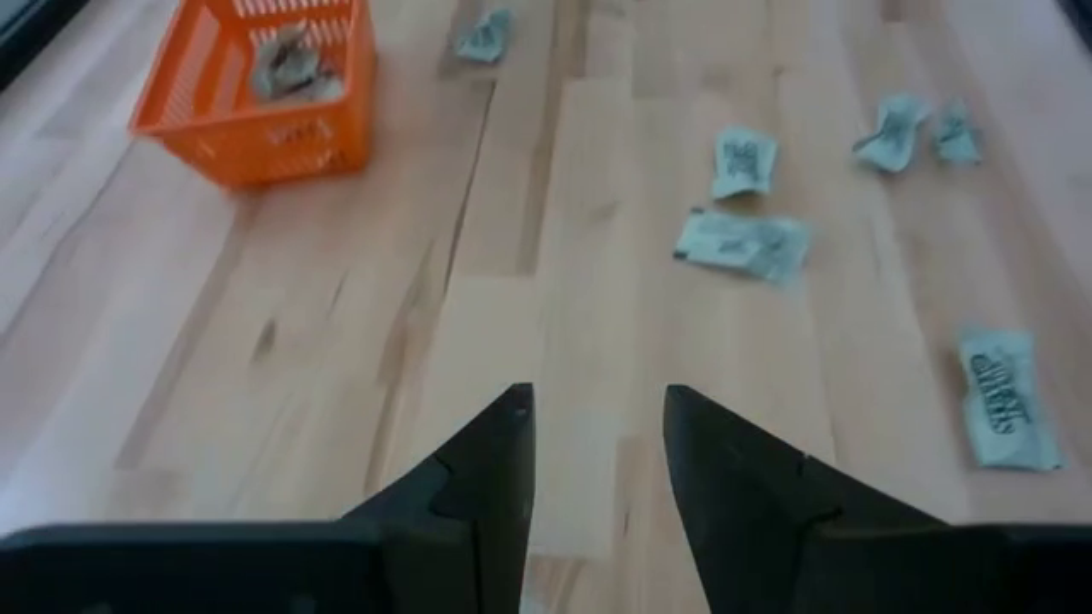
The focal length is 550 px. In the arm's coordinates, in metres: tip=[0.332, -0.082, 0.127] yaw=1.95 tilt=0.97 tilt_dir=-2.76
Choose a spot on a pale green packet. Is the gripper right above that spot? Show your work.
Pale green packet: at (1014, 444)
Where the gripper would land: (584, 548)
Error right in the image ≈ 0.167 m
Error up in the image ≈ 0.033 m
Image right, in the arm's axes = (cos(yaw), sin(yaw)) = (cos(1.95), sin(1.95)) = (-0.370, 0.929)
Image up, in the arm's axes = (-sin(yaw), cos(yaw)) = (-0.929, -0.370)
Move = error right × image right + error up × image up = 0.167 × (-0.370, 0.929) + 0.033 × (-0.929, -0.370) = (-0.092, 0.143) m
New position = tip + move = (0.332, -0.082) + (-0.092, 0.143) = (0.240, 0.061) m
Length of the move = √((-0.092)² + 0.143²) = 0.170 m
Lined up (within 0.02 m)? 0.170 ≥ 0.02, so no
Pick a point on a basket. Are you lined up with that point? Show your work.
Basket: at (251, 142)
Where the gripper would land: (584, 548)
Error right in the image ≈ -0.169 m
Error up in the image ≈ 0.192 m
Image right, in the arm's axes = (cos(yaw), sin(yaw)) = (cos(1.95), sin(1.95)) = (-0.370, 0.929)
Image up, in the arm's axes = (-sin(yaw), cos(yaw)) = (-0.929, -0.370)
Move = error right × image right + error up × image up = -0.169 × (-0.370, 0.929) + 0.192 × (-0.929, -0.370) = (-0.116, -0.228) m
New position = tip + move = (0.332, -0.082) + (-0.116, -0.228) = (0.216, -0.310) m
Length of the move = √((-0.116)² + (-0.228)²) = 0.256 m
Lined up (within 0.02 m)? 0.256 ≥ 0.02, so no
